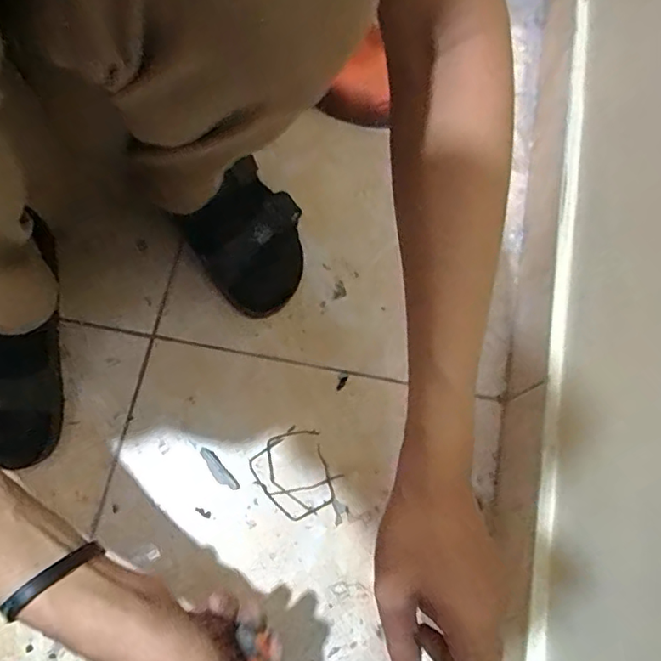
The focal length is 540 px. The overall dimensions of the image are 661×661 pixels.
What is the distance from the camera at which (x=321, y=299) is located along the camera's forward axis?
23.23 inches

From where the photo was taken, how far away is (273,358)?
56.6 centimetres

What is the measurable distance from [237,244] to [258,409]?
0.17 metres

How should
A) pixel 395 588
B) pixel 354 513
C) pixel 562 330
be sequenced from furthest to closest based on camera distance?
pixel 354 513
pixel 562 330
pixel 395 588

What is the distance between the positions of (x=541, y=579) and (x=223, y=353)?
35.1cm

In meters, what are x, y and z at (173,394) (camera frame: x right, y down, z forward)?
(-0.159, 0.065, 0.551)

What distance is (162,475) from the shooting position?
52.6cm

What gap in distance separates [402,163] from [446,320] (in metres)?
0.10

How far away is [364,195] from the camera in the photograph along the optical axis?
0.62 metres

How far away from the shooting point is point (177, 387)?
1.816ft

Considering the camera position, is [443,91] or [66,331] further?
[66,331]

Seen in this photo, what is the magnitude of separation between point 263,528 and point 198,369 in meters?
0.17

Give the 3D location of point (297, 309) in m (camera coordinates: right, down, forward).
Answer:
(-0.035, -0.023, 0.588)

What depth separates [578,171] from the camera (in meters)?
0.53

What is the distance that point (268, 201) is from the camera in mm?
570

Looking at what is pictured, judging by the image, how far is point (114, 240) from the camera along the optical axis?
610 millimetres

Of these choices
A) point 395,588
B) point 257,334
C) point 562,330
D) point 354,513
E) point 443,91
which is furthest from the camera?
point 257,334

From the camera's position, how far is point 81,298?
58.1 cm

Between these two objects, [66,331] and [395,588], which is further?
[66,331]

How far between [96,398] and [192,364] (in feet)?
0.33

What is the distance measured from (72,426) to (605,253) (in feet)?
1.66

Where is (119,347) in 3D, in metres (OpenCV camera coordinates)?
(-0.221, 0.018, 0.568)
